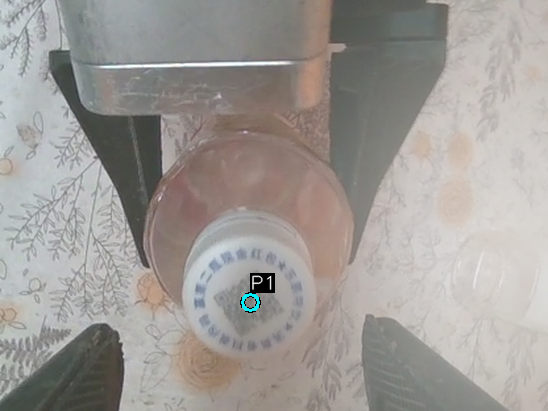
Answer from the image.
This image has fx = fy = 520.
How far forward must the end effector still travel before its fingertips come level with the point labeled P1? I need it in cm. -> 1.4
